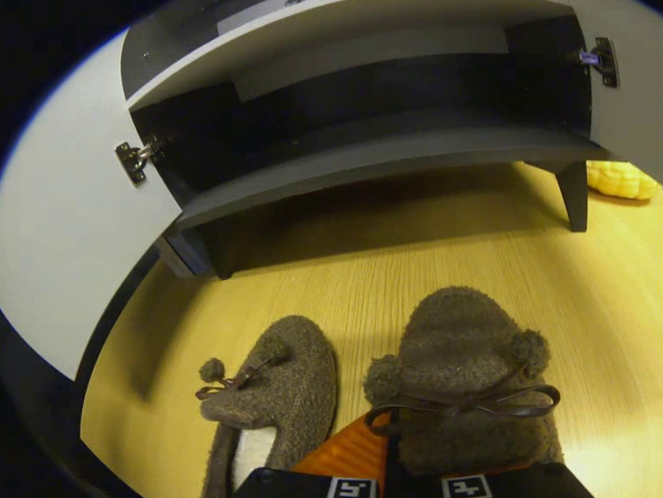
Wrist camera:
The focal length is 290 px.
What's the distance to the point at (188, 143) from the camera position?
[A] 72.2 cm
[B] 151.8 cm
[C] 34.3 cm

[C] 34.3 cm

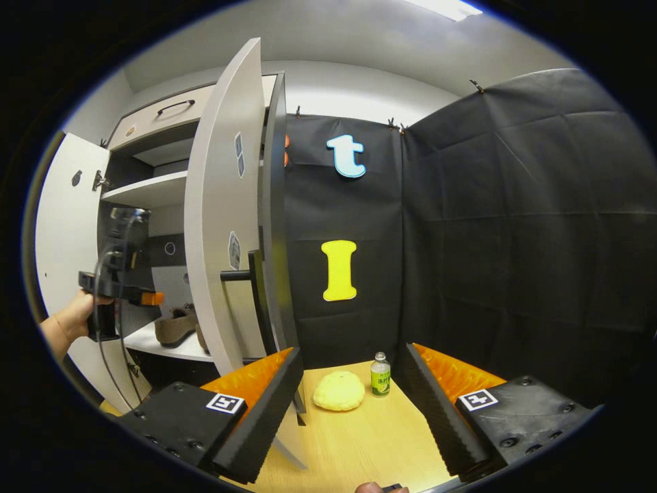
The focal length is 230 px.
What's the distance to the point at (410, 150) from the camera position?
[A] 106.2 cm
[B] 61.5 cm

[A] 106.2 cm

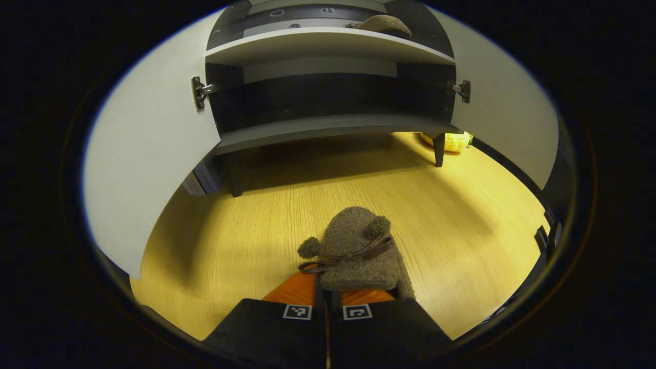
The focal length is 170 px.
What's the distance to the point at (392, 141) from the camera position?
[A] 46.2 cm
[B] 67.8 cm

[A] 46.2 cm

